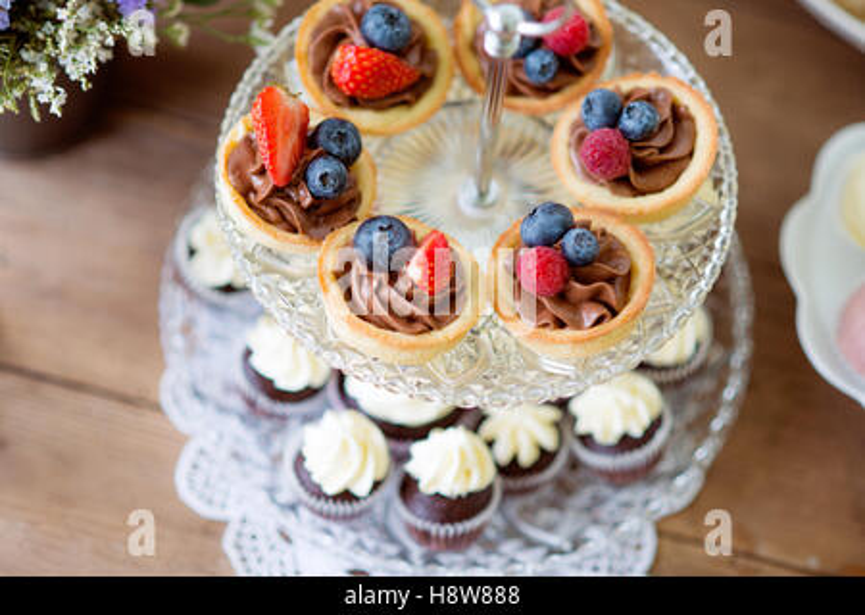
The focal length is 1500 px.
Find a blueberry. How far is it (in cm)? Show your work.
Location: (383, 243)
Edges: (354, 233), (410, 246)
Apparent size = √((410 − 354)² + (246 − 233)²) = 57 px
Real size ≈ 2.3 cm
Distance = focal length × real size ÷ apparent size = 1500 × 2.3 ÷ 57 = 60.5 cm
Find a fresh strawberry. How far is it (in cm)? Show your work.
Location: (279, 131)
Edges: (277, 87), (283, 185)
Apparent size = √((283 − 277)² + (185 − 87)²) = 98 px
Real size ≈ 4.0 cm
Distance = focal length × real size ÷ apparent size = 1500 × 4.0 ÷ 98 = 61.2 cm
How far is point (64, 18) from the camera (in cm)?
62.6
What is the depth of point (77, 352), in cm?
73.3
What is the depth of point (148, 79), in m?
0.793
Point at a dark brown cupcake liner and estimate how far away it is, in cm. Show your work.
Location: (448, 529)
Edges: (408, 531), (491, 517)
Apparent size = √((491 − 408)² + (531 − 517)²) = 84 px
Real size ≈ 3.8 cm
Distance = focal length × real size ÷ apparent size = 1500 × 3.8 ÷ 84 = 67.9 cm
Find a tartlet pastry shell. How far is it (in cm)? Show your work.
Location: (646, 200)
Edges: (566, 185), (716, 127)
Apparent size = √((716 − 566)² + (185 − 127)²) = 161 px
Real size ≈ 6.9 cm
Distance = focal length × real size ÷ apparent size = 1500 × 6.9 ÷ 161 = 64.3 cm
